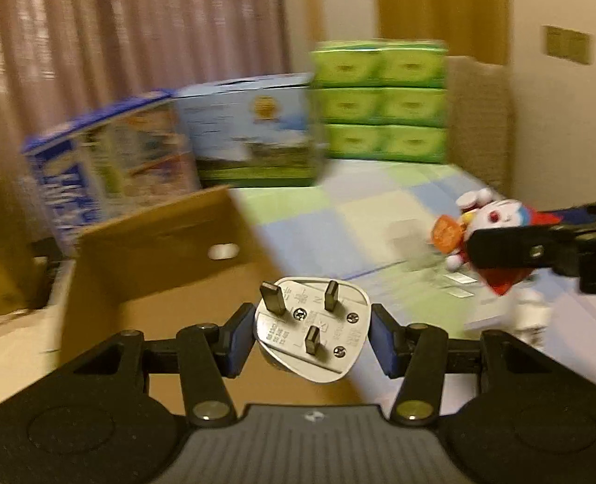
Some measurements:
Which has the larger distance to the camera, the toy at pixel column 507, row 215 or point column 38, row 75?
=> point column 38, row 75
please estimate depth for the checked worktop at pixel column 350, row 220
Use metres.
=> 0.565
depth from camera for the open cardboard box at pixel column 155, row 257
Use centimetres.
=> 43.5
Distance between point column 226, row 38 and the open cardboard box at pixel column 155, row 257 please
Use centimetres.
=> 123.6
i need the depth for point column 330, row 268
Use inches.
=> 18.9
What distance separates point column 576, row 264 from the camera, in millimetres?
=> 108
